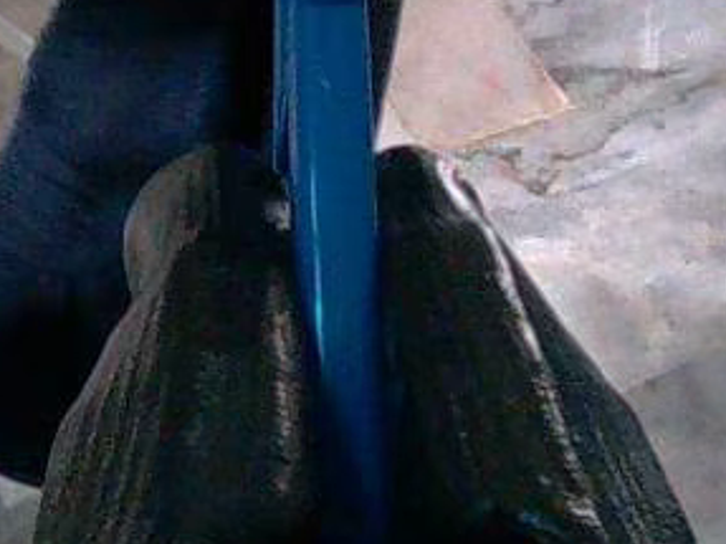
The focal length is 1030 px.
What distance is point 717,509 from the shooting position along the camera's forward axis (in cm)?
92.8

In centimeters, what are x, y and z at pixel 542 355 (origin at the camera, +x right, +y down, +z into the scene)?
(1.1, 0.5, 6.8)

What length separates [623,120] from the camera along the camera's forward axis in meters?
1.118

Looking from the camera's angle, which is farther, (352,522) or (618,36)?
(618,36)

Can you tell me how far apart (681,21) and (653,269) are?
0.356m

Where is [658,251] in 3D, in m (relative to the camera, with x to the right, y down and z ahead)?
(0.287, -0.022, 1.043)

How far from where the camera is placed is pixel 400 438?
67mm

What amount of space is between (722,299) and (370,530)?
3.364 feet

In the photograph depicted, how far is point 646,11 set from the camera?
121.1 centimetres

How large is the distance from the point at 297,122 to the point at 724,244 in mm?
1057

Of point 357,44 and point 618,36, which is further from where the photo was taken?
point 618,36

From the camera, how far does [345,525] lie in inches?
2.65

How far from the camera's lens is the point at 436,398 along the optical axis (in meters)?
0.065

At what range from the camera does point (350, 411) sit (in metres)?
0.068

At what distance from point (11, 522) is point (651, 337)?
0.591 meters

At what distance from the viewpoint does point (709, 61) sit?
1.191 metres

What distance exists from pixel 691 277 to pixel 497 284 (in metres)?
1.015

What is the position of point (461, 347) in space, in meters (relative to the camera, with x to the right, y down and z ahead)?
(0.006, 0.005, 0.067)

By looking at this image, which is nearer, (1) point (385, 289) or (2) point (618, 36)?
(1) point (385, 289)

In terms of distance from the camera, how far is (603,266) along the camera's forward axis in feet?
3.343
